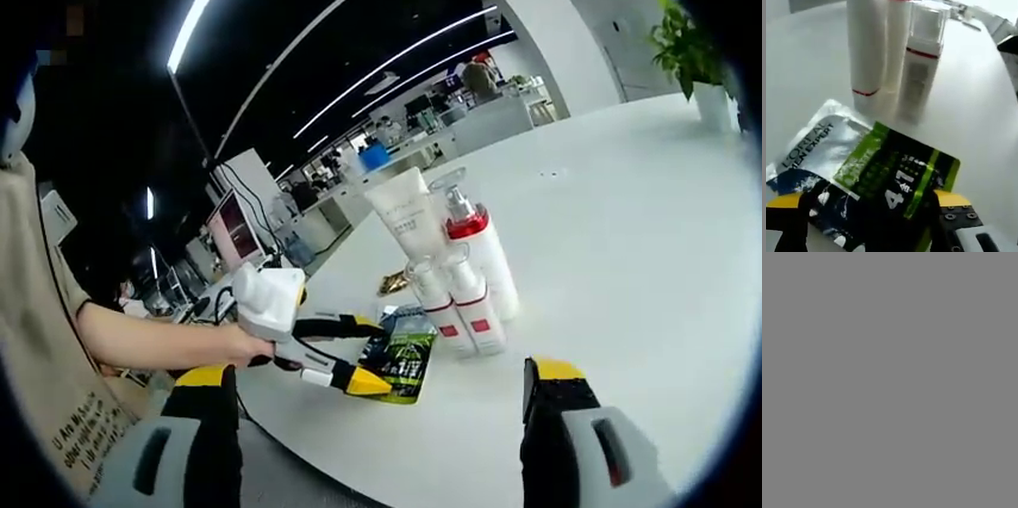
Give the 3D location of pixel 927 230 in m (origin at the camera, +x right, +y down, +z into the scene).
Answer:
(0.032, 0.081, 0.106)

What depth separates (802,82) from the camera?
0.680 ft

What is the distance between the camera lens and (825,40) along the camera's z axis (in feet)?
1.06

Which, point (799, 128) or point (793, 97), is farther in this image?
point (793, 97)

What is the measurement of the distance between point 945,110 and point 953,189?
0.10m

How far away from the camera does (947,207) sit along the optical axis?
8.6 cm

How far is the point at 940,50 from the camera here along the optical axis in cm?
11.6

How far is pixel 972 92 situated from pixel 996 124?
6.9 centimetres

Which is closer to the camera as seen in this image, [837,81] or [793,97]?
[793,97]

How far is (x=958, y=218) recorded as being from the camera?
75mm

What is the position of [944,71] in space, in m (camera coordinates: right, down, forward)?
(0.100, -0.099, 0.273)

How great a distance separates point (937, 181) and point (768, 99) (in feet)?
0.78

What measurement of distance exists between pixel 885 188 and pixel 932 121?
3.82 inches

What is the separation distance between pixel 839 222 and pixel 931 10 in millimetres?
171

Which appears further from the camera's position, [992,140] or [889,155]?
[992,140]

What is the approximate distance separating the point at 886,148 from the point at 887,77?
76 mm

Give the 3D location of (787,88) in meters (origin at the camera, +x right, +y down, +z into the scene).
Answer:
(-0.152, -0.057, 0.195)

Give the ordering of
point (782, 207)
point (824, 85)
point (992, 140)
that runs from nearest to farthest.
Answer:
1. point (782, 207)
2. point (992, 140)
3. point (824, 85)

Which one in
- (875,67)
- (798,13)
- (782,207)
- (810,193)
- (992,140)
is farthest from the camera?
(798,13)

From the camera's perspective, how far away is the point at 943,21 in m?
0.10

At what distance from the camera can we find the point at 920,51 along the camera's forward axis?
0.11 metres

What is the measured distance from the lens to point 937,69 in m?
0.27

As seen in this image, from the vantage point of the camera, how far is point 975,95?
0.774 feet
